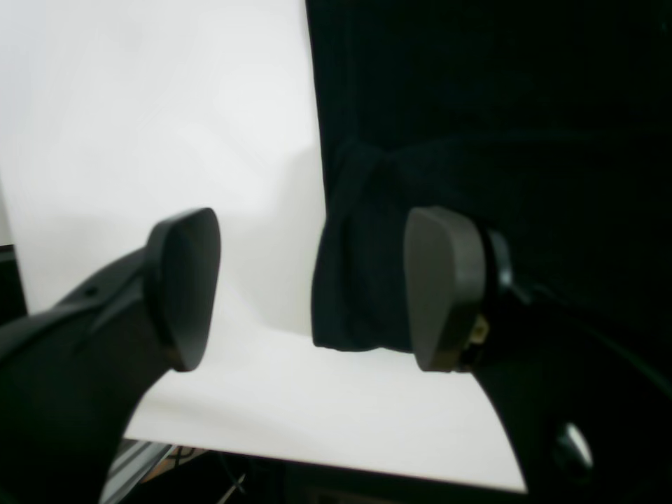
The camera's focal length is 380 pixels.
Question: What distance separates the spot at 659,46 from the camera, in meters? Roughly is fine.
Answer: Approximately 0.15 meters.

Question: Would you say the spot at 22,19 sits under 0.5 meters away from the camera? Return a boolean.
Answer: True

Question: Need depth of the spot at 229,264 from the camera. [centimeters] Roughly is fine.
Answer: Approximately 22 centimeters.

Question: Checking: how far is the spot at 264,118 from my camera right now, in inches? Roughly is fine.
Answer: Approximately 8 inches.

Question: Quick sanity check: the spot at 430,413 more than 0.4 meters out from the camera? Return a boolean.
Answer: False

